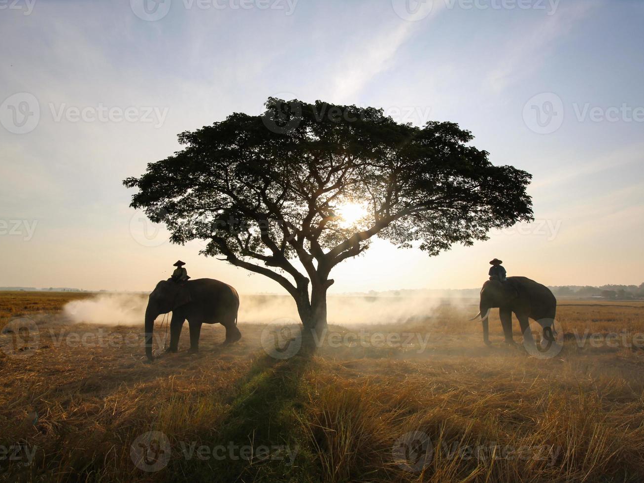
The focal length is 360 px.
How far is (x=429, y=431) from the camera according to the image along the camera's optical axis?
5.04m

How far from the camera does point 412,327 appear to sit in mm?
22570

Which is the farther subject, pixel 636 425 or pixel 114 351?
pixel 114 351

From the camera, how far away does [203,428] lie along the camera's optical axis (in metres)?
4.95

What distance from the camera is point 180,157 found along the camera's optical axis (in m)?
14.7

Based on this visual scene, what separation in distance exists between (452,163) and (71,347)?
15903 millimetres

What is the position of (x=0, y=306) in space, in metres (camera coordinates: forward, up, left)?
(33.76, -6.28, 31.02)

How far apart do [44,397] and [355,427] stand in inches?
232

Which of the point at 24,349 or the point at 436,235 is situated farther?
the point at 436,235

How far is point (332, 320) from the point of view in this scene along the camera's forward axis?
33249 millimetres

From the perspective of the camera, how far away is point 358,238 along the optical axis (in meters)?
16.2

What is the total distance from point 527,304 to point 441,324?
11620 millimetres

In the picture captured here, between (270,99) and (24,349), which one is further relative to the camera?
(270,99)

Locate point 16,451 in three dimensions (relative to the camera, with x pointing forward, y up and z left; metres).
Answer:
(4.33, -2.59, 3.79)

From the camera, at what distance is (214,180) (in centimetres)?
1559

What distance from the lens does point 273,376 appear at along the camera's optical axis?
314 inches

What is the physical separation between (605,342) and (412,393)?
13.4m

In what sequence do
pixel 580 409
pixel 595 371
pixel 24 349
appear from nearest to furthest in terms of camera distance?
pixel 580 409 → pixel 595 371 → pixel 24 349

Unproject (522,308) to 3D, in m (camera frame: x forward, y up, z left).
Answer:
(14.46, -2.67, -8.05)

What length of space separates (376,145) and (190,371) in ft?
34.9

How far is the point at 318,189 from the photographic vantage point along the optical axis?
1623 centimetres

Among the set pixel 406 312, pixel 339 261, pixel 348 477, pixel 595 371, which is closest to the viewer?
pixel 348 477

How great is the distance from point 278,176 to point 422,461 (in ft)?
40.3
